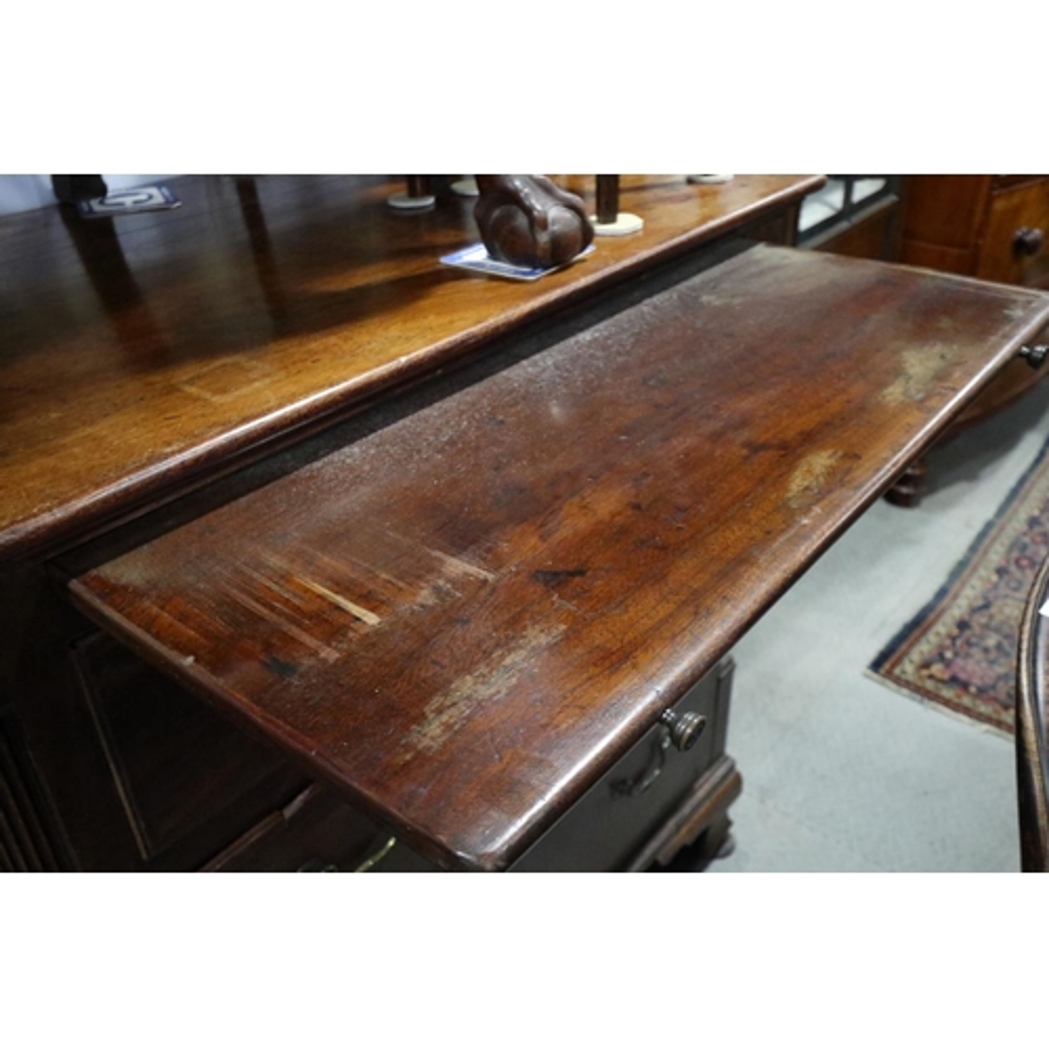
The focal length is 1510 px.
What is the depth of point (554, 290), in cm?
94.3
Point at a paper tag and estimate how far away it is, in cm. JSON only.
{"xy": [498, 267], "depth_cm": 98.1}
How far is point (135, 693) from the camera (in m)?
0.828
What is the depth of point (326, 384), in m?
0.824
